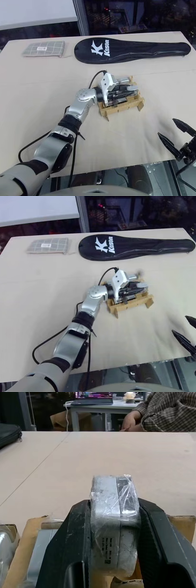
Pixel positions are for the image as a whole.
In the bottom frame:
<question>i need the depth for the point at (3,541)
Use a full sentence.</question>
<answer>Seen from the camera, the point at (3,541) lies at a depth of 12.1 cm.</answer>
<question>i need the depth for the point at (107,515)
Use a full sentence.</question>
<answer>Seen from the camera, the point at (107,515) lies at a depth of 7.8 cm.</answer>
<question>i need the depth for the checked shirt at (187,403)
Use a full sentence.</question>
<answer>Seen from the camera, the checked shirt at (187,403) lies at a depth of 66.3 cm.</answer>
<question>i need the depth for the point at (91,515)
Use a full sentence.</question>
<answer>Seen from the camera, the point at (91,515) lies at a depth of 8.0 cm.</answer>
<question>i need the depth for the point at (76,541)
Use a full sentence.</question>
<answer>Seen from the camera, the point at (76,541) lies at a depth of 6.3 cm.</answer>
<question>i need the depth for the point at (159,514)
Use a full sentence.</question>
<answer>Seen from the camera, the point at (159,514) lies at a depth of 7.6 cm.</answer>
